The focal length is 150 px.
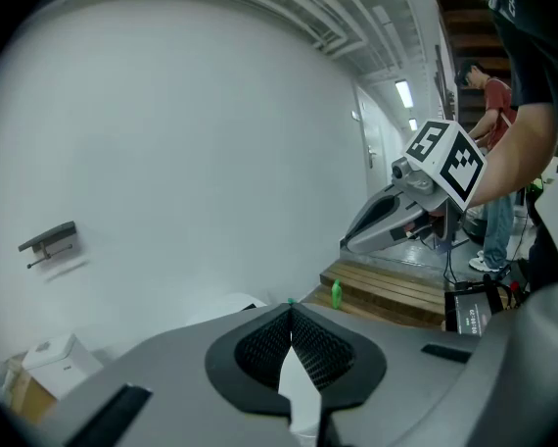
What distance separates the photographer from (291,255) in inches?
40.80

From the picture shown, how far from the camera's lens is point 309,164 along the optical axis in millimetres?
1082

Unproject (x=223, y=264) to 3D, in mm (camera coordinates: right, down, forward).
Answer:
(-293, 212, 746)

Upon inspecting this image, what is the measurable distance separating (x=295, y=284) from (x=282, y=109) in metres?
1.284

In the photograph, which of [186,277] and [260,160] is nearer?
[186,277]

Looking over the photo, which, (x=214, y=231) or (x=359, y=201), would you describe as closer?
(x=214, y=231)

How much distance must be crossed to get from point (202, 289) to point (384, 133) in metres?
3.711

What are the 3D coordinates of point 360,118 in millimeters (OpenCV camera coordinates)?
(1094, -1469, 1618)

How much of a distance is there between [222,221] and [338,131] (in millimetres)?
1397

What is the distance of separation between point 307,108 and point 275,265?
124.5 centimetres

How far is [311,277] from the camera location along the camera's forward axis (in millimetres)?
1203

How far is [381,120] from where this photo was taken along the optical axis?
2.232m

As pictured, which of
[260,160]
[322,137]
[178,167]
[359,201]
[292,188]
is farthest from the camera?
[359,201]

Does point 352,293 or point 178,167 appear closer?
point 178,167

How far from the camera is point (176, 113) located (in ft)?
1.736

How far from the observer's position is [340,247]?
4.772ft

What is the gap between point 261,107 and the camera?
0.789 meters

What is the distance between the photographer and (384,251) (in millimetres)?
1234

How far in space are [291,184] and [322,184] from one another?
14.04 inches

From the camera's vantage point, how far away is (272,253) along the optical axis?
3.068ft

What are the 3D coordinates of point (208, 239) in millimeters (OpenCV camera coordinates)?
(-348, 77, 691)

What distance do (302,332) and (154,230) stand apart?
720mm

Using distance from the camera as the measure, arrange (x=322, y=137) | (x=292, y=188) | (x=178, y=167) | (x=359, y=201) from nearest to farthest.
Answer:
(x=178, y=167) → (x=292, y=188) → (x=322, y=137) → (x=359, y=201)
